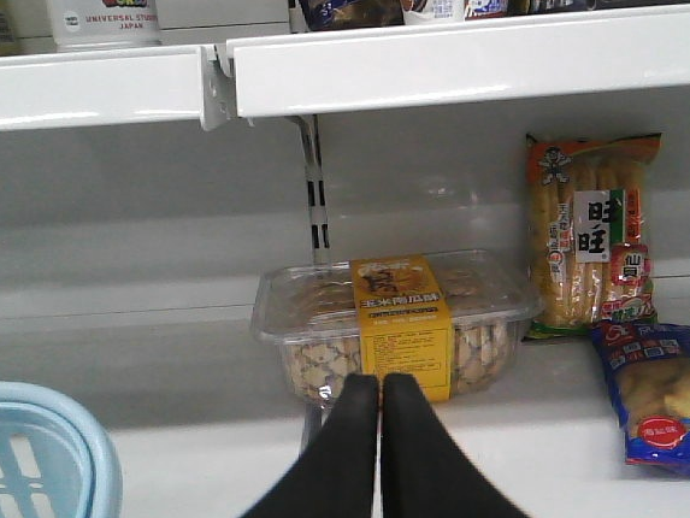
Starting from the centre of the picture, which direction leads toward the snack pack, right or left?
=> right
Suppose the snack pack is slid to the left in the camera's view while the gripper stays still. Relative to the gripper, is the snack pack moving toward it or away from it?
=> toward it
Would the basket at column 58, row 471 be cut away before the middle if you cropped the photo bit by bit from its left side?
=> yes
